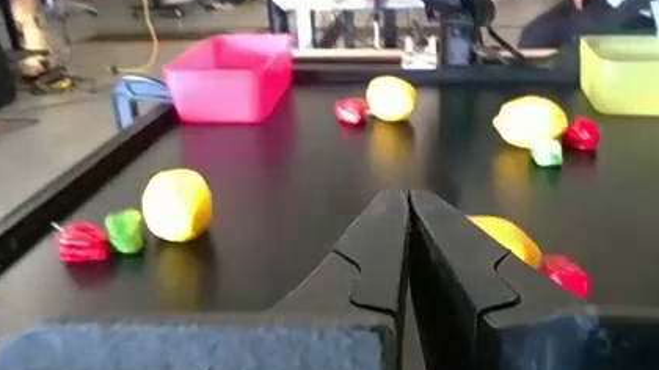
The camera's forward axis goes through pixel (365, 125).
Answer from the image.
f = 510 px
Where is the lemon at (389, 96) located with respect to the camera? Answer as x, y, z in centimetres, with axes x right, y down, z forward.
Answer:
(3.0, -3.3, 59.3)
